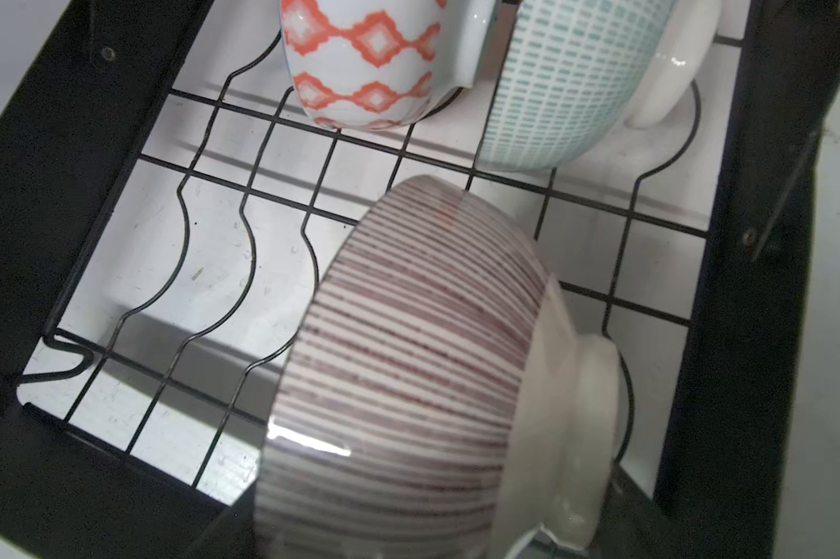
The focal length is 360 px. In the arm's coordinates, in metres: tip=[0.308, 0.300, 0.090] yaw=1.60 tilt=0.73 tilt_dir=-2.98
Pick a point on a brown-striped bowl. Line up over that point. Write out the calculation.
Brown-striped bowl: at (410, 355)
Going straight down, the gripper lands at: (439, 454)
Offset right in the picture ≈ 0.001 m
Offset up in the picture ≈ 0.024 m
Picture right, in the arm's axes = (cos(yaw), sin(yaw)) = (cos(1.60), sin(1.60)) = (-0.029, 1.000)
Picture up, in the arm's axes = (-sin(yaw), cos(yaw)) = (-1.000, -0.029)
Move = offset right × picture right + offset up × picture up = 0.001 × (-0.029, 1.000) + 0.024 × (-1.000, -0.029) = (-0.024, 0.000) m
New position = tip + move = (0.308, 0.300) + (-0.024, 0.000) = (0.284, 0.300) m
Length of the move = √((-0.024)² + 0.000²) = 0.024 m
Lined up to begin with (within 0.02 m)? 0.024 ≥ 0.02, so no
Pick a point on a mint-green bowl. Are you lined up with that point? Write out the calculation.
Mint-green bowl: at (572, 71)
Going straight down, the gripper lands at: (439, 454)
Offset right in the picture ≈ 0.039 m
Offset up in the picture ≈ 0.093 m
Picture right, in the arm's axes = (cos(yaw), sin(yaw)) = (cos(1.60), sin(1.60)) = (-0.029, 1.000)
Picture up, in the arm's axes = (-sin(yaw), cos(yaw)) = (-1.000, -0.029)
Move = offset right × picture right + offset up × picture up = 0.039 × (-0.029, 1.000) + 0.093 × (-1.000, -0.029) = (-0.094, 0.036) m
New position = tip + move = (0.308, 0.300) + (-0.094, 0.036) = (0.214, 0.336) m
Length of the move = √((-0.094)² + 0.036²) = 0.101 m
Lined up (within 0.02 m)? 0.101 ≥ 0.02, so no
